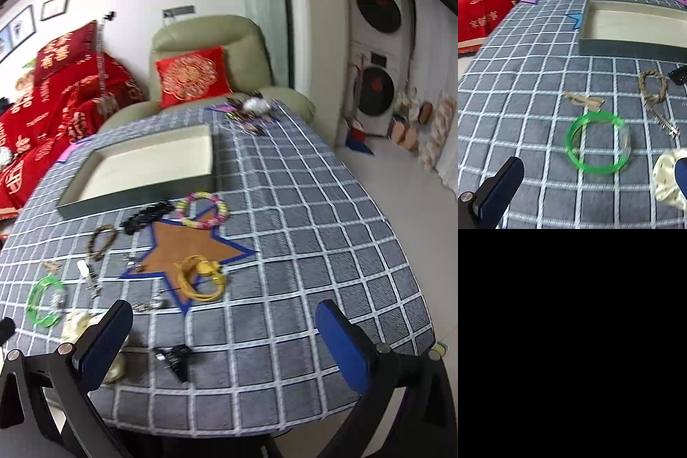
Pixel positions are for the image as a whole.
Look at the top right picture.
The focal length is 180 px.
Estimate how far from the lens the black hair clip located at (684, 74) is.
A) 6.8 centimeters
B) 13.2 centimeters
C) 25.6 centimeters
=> C
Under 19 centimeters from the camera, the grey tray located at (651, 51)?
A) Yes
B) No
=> B
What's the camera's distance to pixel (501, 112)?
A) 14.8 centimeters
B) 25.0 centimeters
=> B
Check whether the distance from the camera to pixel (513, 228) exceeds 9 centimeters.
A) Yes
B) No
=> A
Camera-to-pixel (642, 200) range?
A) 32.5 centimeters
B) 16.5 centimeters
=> B
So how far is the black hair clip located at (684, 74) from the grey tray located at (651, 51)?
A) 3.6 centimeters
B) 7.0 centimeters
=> B
